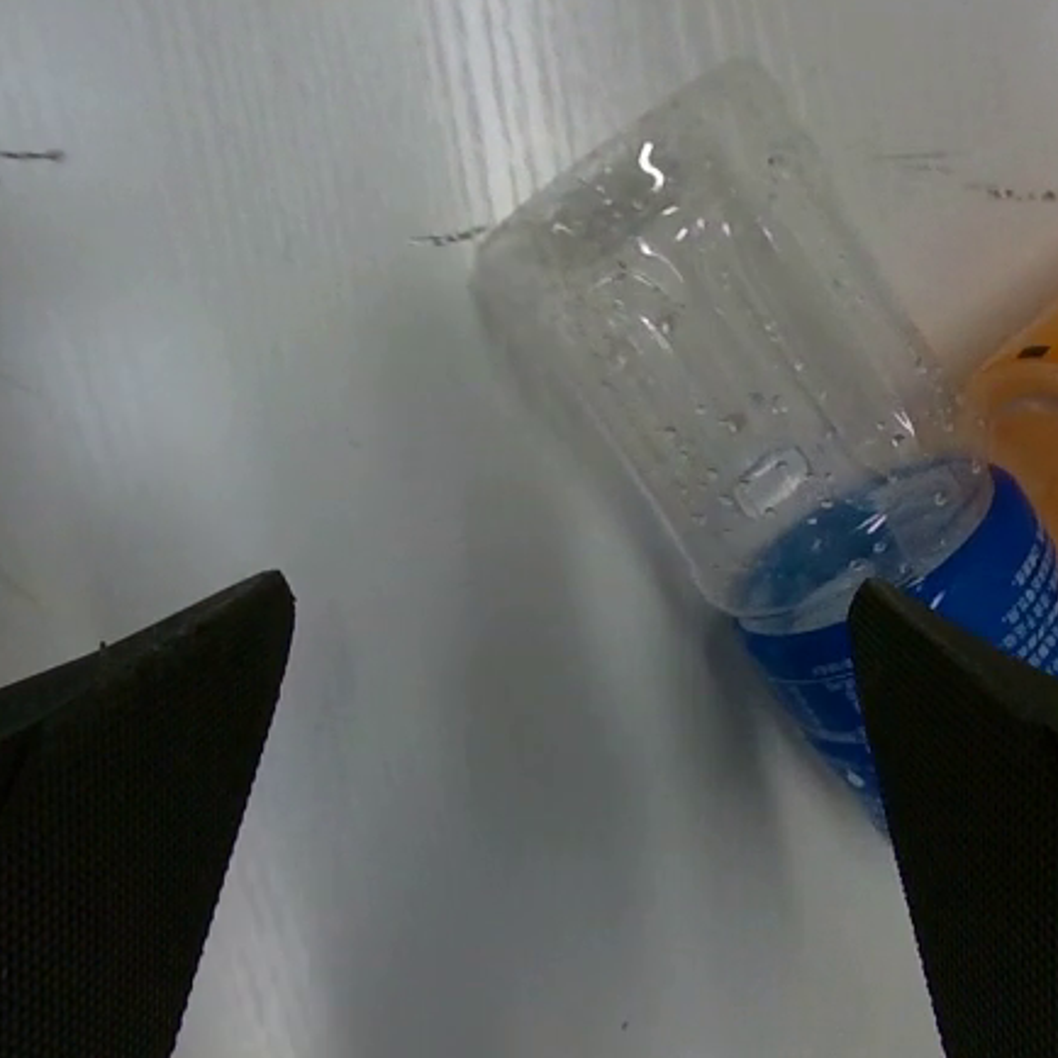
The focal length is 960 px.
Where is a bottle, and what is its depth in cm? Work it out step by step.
Position in the image: (683, 286)
Edge pixels: (671, 535), (941, 373)
Apparent size = sqrt((941 - 671)^2 + (535 - 373)^2) = 315 px
Actual size ≈ 7.4 cm
Depth = focal length * actual size / apparent size = 960 * 7.4 / 315 = 22.6 cm
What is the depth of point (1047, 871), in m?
0.081
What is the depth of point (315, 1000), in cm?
22.8
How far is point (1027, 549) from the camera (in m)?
0.173
